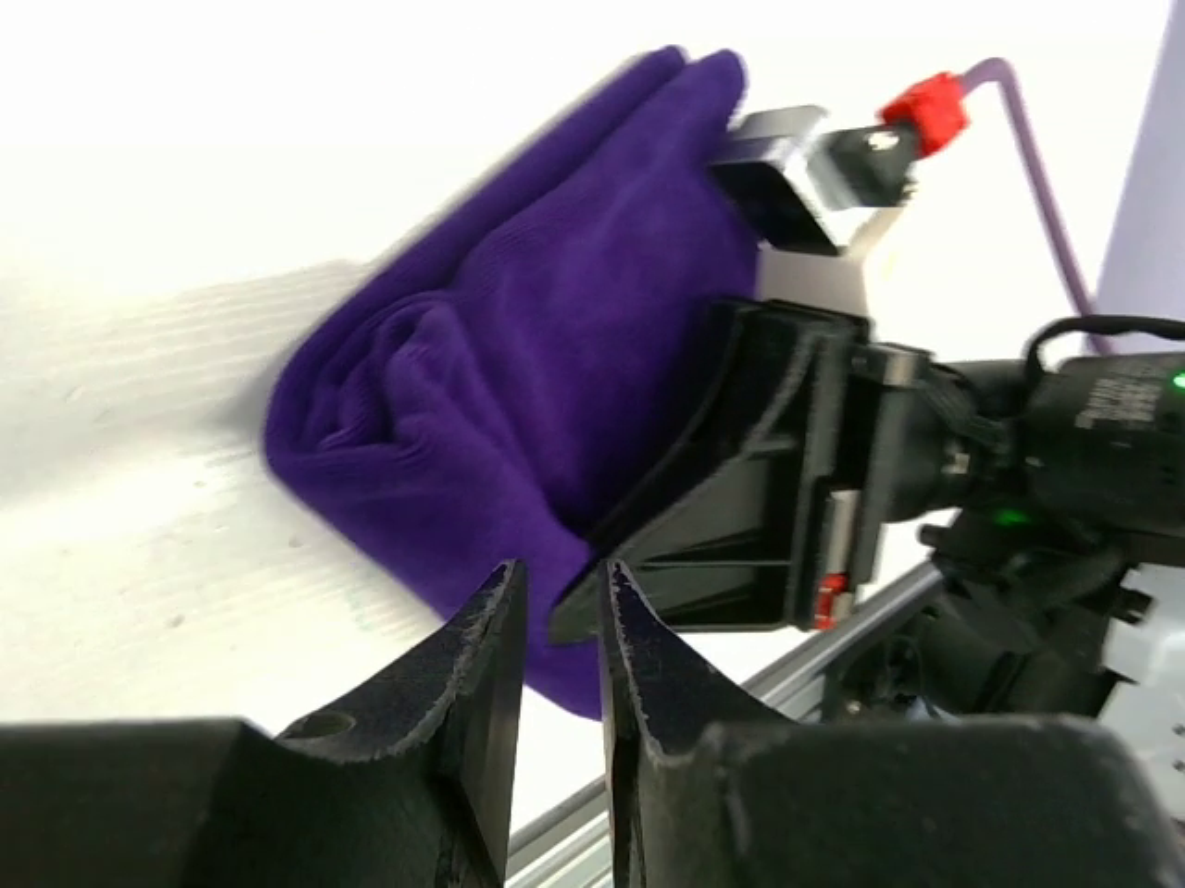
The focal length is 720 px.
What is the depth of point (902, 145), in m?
0.20
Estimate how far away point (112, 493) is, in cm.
17.7
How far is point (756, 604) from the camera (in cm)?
23.6
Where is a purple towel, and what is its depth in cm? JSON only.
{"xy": [478, 402], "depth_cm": 20.0}
